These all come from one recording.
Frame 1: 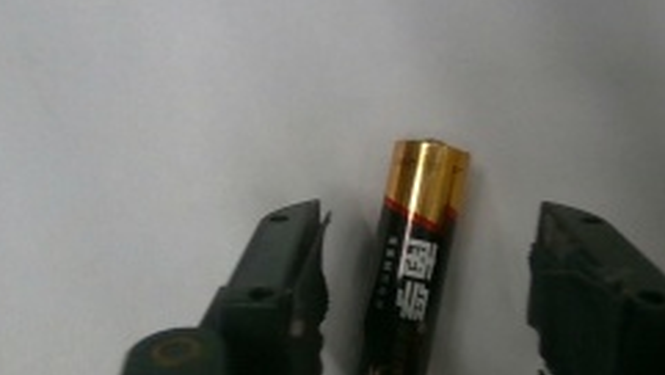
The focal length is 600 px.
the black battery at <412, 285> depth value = 103 millimetres
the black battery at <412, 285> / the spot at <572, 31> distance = 62 millimetres
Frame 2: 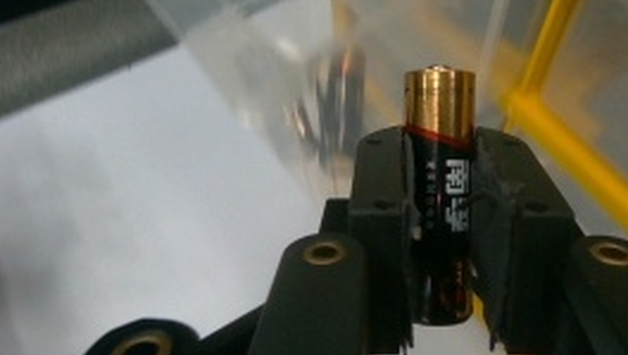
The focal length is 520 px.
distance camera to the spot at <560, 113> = 180 millimetres
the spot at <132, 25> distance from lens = 1336 millimetres
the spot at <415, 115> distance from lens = 90 millimetres
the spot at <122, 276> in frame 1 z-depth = 121 millimetres
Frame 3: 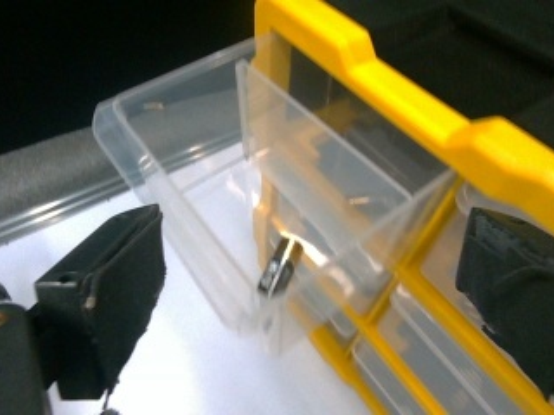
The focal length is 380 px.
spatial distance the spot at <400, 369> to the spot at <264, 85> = 215 millimetres
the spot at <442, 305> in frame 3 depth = 195 millimetres
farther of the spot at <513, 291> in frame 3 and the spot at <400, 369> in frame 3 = the spot at <400, 369> in frame 3
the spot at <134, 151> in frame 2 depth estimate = 460 millimetres
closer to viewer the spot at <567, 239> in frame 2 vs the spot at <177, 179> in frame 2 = the spot at <567, 239> in frame 2
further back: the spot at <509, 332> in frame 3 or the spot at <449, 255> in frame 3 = the spot at <449, 255> in frame 3
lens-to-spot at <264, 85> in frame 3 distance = 184 millimetres
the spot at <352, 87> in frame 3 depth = 162 millimetres
